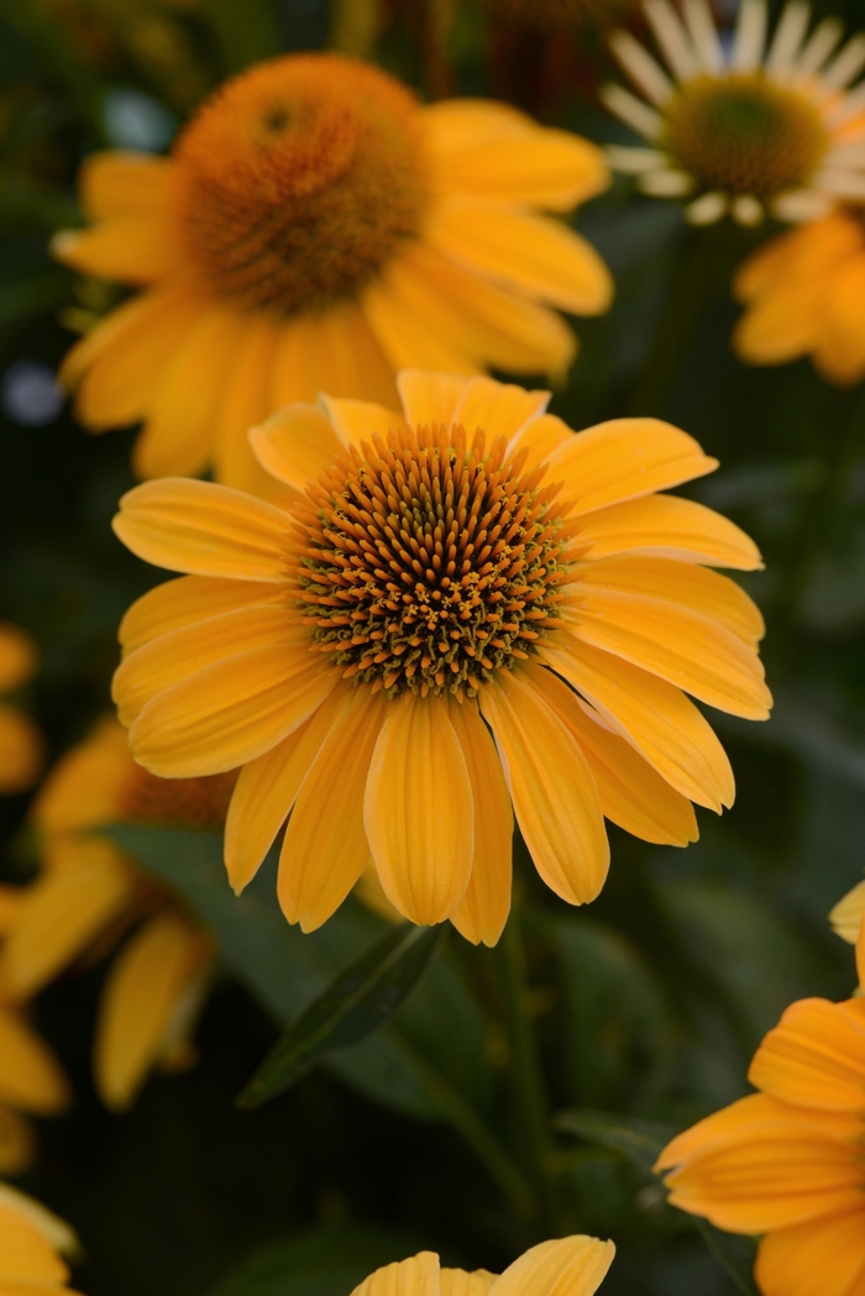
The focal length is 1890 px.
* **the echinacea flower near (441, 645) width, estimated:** 0.082 metres
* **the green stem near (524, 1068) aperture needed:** 0.004 metres
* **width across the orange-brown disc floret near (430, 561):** 0.037 metres
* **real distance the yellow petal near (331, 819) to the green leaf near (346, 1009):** 0.024 metres
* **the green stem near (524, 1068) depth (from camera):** 0.267 metres
